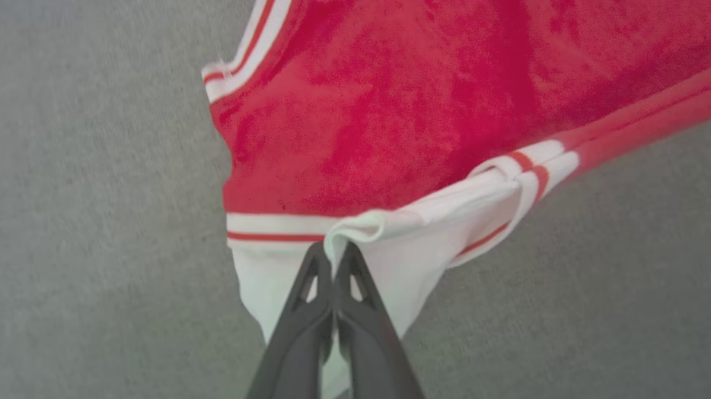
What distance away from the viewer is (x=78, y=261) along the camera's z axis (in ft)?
0.604

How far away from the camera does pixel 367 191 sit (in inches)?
6.97

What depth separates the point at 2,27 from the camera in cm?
23.3

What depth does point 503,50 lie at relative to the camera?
0.190 meters

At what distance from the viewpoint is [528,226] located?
0.575 feet

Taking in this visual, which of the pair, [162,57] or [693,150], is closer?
[693,150]

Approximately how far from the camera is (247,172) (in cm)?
18.3

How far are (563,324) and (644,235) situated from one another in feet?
0.187

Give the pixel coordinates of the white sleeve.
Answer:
[422,229]

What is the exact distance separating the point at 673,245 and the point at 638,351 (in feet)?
0.172

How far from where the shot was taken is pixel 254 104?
0.616 feet

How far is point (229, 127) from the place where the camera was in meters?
0.188

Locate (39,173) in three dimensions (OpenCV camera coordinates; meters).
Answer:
(-0.176, -0.015, 0.198)

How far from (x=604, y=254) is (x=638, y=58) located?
0.100m

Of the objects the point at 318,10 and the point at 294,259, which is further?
the point at 318,10

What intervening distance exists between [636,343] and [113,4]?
1.114ft

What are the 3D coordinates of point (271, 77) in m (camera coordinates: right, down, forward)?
(-0.043, -0.063, 0.194)
